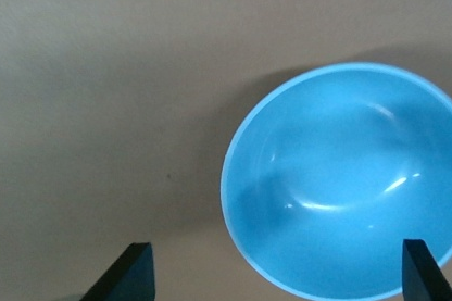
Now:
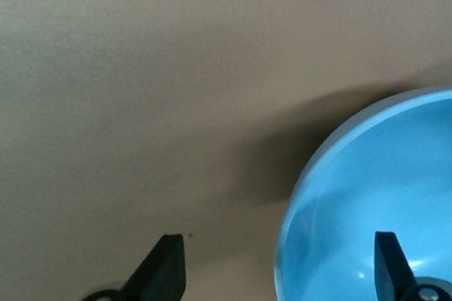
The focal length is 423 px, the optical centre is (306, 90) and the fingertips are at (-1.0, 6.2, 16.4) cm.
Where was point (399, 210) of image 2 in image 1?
[328, 164]
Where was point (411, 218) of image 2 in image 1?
[337, 171]
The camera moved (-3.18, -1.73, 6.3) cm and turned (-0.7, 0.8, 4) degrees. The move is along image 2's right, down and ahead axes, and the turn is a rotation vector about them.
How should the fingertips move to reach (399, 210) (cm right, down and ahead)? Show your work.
In image 1: (328, 164)
Lens distortion: small
Without the rotation = (328, 164) rotated by (0.7, -0.8, -4) degrees = (327, 157)
Disparity in x = 327 - 399 = -72 px
Pixels from centre = 327 - 306 = 21 px
Depth = (focal length * move right - pixels from centre * move ahead) / disparity = (423 * (-3.18) - 21 * 6.3) / (-72) = (-1345.14 - 132.3) / (-72) = -1477.44 / (-72) = 20.5 cm
Right of the camera = (x - centre x) * depth / focal length = (399 - 306) * 20.5 / 423 = 4.5 cm
Down from the camera = (y - centre y) * depth / focal length = (210 - 90) * 20.5 / 423 = 5.8 cm
From the fingertips = (right, down, depth) - fingertips = (4.5, 5.8, 20.5) - (-1.0, 6.2, 16.4) = (5.5, -0.4, 4.1) cm
Is that point where the fingertips would close? no
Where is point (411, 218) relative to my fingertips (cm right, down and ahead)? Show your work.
In image 1: (337, 171)
Lens distortion: small
Without the rotation = (337, 171) rotated by (0.7, -0.8, -4) degrees = (336, 163)
Disparity in x = 336 - 411 = -75 px
Pixels from centre = 336 - 306 = 30 px
Depth = (focal length * move right - pixels from centre * move ahead) / disparity = (423 * (-3.18) - 30 * 6.3) / (-75) = (-1345.14 - 189) / (-75) = -1534.14 / (-75) = 20.5 cm
Right of the camera = (x - centre x) * depth / focal length = (411 - 306) * 20.5 / 423 = 5.1 cm
Down from the camera = (y - centre y) * depth / focal length = (218 - 90) * 20.5 / 423 = 6.2 cm
From the fingertips = (right, down, depth) - fingertips = (5.1, 6.2, 20.5) - (-1.0, 6.2, 16.4) = (6.1, 0.0, 4.1) cm
Is that point where the fingertips would close? no
